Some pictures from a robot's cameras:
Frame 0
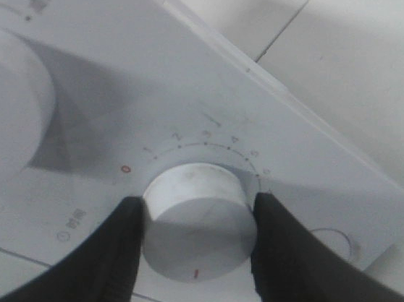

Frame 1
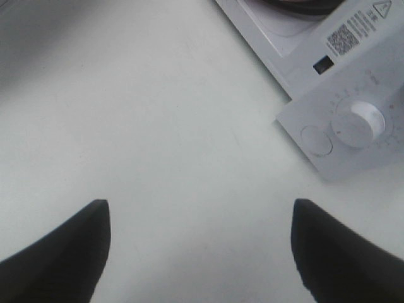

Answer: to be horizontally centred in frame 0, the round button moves right.
